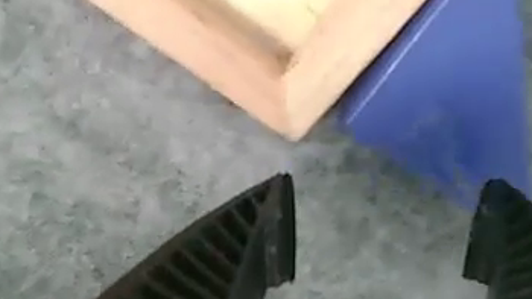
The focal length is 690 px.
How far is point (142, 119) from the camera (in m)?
0.134
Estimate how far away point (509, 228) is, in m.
0.111
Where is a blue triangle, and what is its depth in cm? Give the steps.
Position in the image: (441, 102)
Opposite edges: (370, 67), (523, 58)
Size in the image = √((523 − 370)² + (67 − 58)²) = 153 px
Actual size ≈ 2.7 cm
Depth = focal length × actual size ÷ size in the image = 690 × 2.7 ÷ 153 = 12.2 cm
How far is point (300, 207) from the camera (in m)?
0.142
